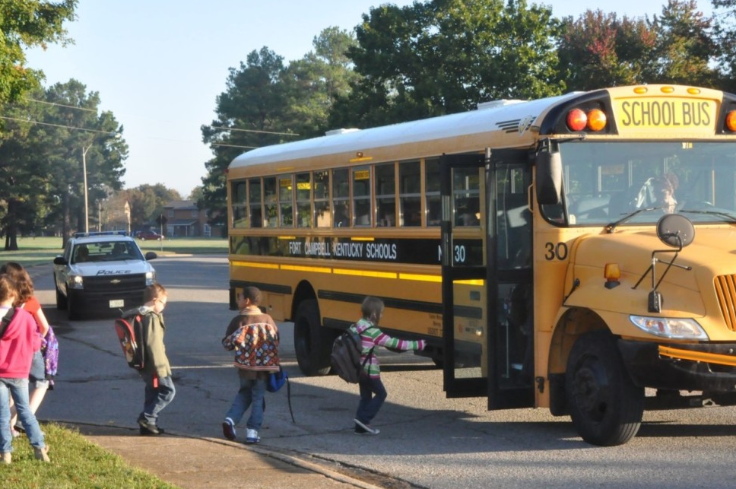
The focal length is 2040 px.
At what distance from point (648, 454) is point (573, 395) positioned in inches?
35.4

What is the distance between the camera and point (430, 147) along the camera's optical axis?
65.1 feet

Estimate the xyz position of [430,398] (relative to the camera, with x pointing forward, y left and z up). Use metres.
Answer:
(20.77, -0.64, -1.57)

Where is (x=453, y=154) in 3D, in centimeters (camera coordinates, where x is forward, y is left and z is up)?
(1834, -77, 81)

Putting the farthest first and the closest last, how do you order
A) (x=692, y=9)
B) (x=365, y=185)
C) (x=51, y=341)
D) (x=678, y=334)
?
(x=692, y=9) → (x=365, y=185) → (x=51, y=341) → (x=678, y=334)

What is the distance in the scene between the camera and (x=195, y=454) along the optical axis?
15.4 m

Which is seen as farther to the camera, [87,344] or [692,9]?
[692,9]

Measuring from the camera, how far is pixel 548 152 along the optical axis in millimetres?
15497

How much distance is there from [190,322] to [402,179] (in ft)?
56.7

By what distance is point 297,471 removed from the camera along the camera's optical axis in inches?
559

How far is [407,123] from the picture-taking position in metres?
21.6

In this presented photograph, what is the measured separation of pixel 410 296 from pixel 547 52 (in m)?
59.3

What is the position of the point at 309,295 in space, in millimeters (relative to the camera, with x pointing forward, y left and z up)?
(25040, 716, -627)

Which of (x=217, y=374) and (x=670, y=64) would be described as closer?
(x=217, y=374)

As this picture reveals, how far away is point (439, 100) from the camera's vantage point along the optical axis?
78.6 metres

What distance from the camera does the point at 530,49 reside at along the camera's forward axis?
258 feet

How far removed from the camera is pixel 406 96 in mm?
78991

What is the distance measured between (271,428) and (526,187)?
3.47 m

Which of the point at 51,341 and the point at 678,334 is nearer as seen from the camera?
the point at 678,334

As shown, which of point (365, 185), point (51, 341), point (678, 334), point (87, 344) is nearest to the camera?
point (678, 334)

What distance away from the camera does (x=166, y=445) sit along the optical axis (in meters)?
16.2

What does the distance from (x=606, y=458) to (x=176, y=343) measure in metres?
17.4

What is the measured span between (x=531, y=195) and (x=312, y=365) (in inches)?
342
